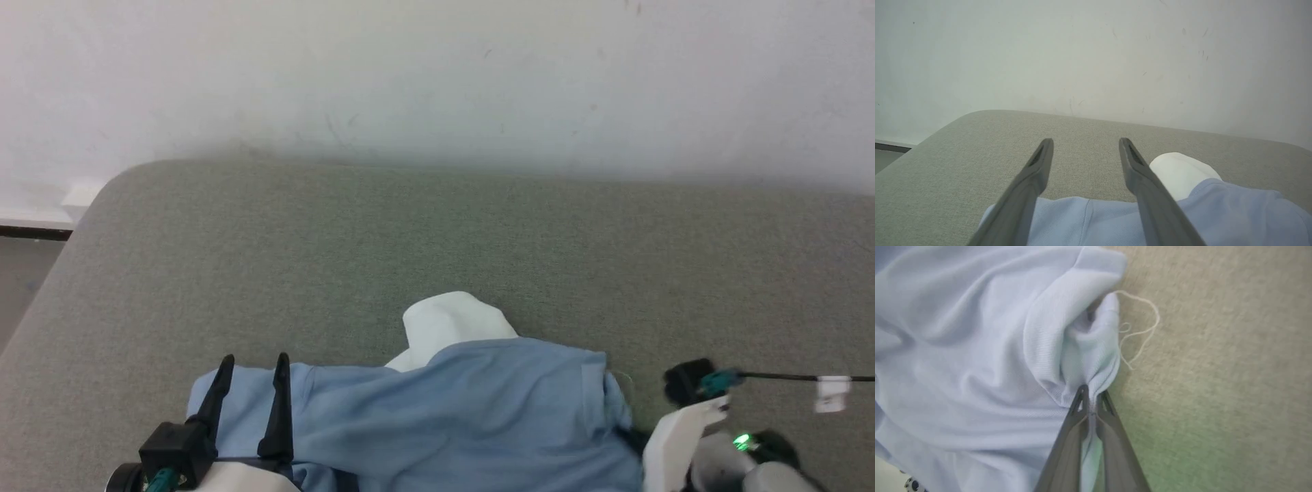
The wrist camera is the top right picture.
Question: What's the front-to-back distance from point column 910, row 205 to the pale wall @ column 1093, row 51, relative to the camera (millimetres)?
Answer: roughly 325 mm

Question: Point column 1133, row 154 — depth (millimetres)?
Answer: roughly 92 mm

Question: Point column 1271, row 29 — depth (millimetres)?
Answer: roughly 467 mm

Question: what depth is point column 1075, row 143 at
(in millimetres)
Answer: roughly 354 mm

